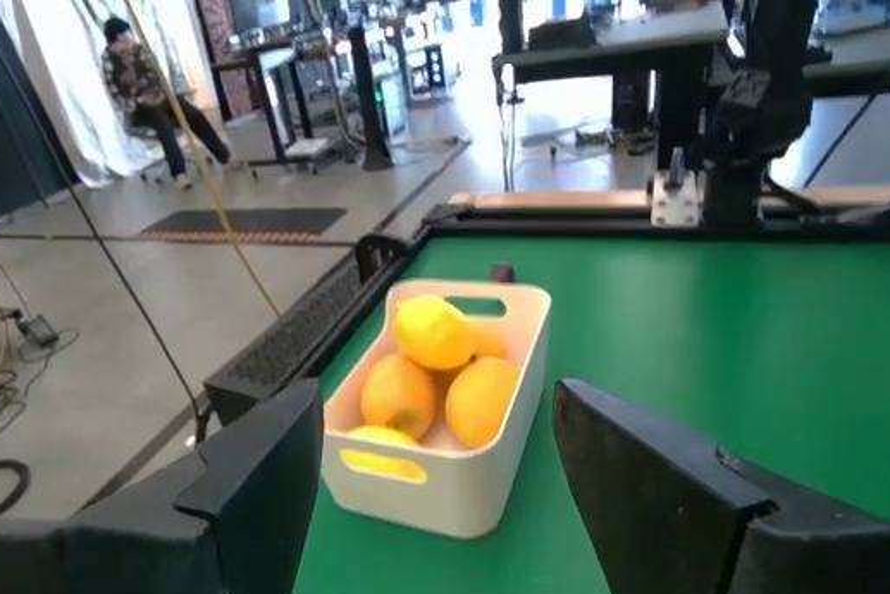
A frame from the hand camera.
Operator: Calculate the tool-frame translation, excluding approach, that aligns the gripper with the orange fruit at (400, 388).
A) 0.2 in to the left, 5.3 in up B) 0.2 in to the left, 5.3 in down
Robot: B
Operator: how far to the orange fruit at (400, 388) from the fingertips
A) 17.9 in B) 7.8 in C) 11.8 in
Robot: C
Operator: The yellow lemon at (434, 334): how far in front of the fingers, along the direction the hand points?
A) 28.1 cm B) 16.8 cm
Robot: A
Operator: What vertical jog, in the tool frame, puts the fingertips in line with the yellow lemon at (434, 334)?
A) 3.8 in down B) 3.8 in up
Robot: A
